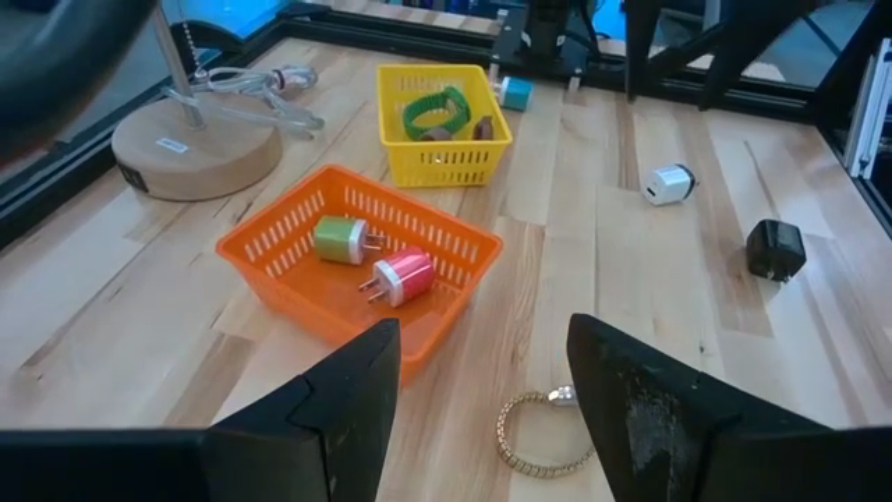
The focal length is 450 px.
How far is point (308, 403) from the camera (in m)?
0.064
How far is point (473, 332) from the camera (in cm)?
31.9
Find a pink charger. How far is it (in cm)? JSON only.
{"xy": [404, 274], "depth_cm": 31.2}
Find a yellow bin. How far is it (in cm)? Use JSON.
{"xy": [456, 162], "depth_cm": 40.4}
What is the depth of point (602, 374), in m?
0.087
